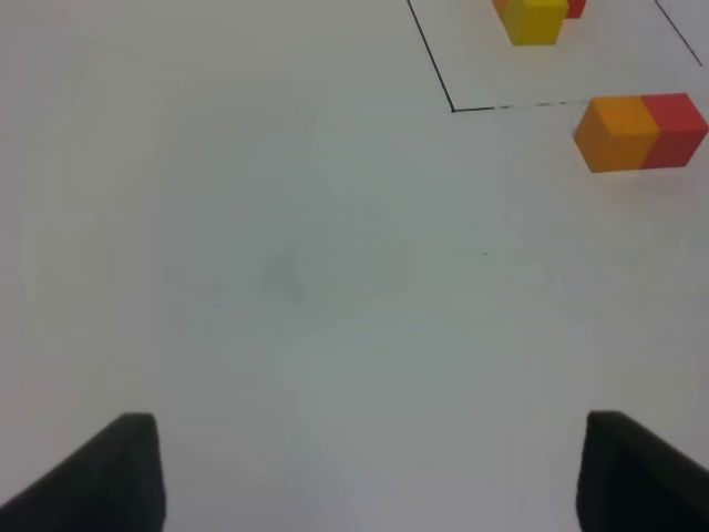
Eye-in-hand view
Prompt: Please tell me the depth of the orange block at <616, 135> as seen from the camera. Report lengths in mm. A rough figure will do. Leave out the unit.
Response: 483

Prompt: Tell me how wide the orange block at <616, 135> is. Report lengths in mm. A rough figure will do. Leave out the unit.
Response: 62

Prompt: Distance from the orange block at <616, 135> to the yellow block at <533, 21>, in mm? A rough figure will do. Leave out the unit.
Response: 161

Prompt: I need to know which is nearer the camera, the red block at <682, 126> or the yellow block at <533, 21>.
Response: red block

